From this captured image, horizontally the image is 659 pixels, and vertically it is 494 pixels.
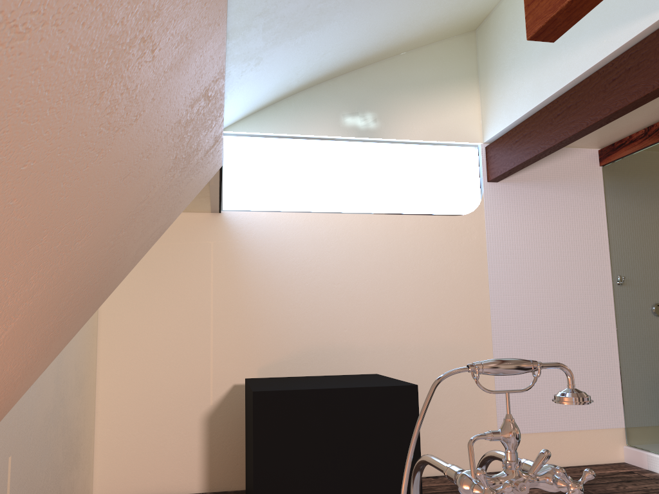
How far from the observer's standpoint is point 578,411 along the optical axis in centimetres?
441

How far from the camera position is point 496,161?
4352mm

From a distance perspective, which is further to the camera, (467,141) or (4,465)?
(467,141)

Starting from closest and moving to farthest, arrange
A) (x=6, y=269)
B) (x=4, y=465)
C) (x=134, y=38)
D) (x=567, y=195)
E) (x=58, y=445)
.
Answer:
(x=134, y=38), (x=6, y=269), (x=4, y=465), (x=58, y=445), (x=567, y=195)

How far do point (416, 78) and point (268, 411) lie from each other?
2.96 meters

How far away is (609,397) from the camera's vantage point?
4.47 metres

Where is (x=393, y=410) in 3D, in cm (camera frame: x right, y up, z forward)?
(34, -74, 300)

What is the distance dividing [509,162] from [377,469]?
2.43m

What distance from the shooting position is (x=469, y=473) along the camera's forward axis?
1.02m

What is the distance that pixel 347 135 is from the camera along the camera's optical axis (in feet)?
14.3

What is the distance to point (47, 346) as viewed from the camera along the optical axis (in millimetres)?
1334

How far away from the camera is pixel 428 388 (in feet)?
13.8

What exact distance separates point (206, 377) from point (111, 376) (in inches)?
24.4

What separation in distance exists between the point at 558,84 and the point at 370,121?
4.59ft

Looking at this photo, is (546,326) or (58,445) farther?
(546,326)

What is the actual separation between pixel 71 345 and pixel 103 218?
2391mm

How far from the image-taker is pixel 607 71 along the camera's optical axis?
313cm

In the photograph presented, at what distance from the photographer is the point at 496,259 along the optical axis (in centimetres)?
442

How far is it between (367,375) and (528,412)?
1.49 meters

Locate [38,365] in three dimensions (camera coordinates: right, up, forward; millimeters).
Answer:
(-708, -233, 1386)

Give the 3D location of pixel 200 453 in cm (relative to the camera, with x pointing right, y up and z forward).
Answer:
(-87, -125, 386)

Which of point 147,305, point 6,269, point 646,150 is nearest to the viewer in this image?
point 6,269

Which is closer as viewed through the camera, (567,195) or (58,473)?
(58,473)
